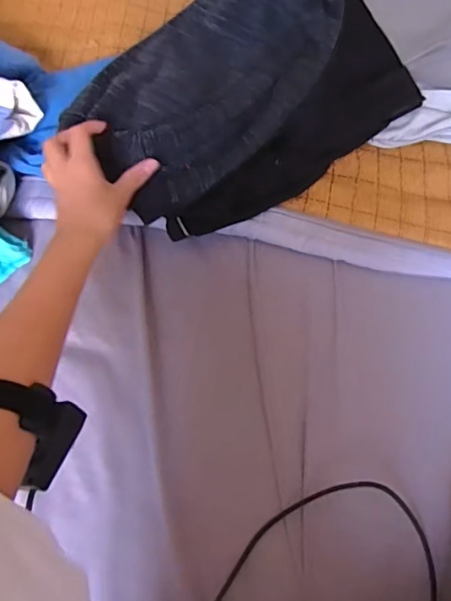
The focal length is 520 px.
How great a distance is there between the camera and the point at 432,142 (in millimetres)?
672

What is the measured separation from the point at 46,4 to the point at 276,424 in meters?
0.777

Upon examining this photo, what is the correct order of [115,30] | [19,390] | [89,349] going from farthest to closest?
[115,30] → [89,349] → [19,390]

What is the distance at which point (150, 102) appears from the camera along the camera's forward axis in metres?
0.637

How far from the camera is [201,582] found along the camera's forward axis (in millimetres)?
530

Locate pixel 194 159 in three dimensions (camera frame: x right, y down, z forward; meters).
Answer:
(-0.034, -0.167, 0.611)

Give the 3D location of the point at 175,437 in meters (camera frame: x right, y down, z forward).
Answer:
(-0.048, 0.140, 0.571)

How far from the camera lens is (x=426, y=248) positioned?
0.616 metres

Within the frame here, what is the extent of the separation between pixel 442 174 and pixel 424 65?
17.1 centimetres

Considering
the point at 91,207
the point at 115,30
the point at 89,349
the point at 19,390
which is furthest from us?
the point at 115,30

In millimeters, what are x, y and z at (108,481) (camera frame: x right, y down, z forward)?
(-115, 181, 570)

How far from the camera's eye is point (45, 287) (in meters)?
0.470

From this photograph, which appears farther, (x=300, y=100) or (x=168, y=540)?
(x=300, y=100)

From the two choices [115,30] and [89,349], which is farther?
[115,30]

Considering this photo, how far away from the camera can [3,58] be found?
29.35 inches

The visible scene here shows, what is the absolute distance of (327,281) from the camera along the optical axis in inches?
24.61

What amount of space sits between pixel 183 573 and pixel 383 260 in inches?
15.46

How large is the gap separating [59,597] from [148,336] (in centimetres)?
32.7

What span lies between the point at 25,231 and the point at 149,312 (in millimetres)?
224

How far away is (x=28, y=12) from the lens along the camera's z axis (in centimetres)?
87.3

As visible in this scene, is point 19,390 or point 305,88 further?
point 305,88

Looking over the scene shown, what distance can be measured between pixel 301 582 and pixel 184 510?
132 millimetres

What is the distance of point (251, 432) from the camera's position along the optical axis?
57.2 centimetres
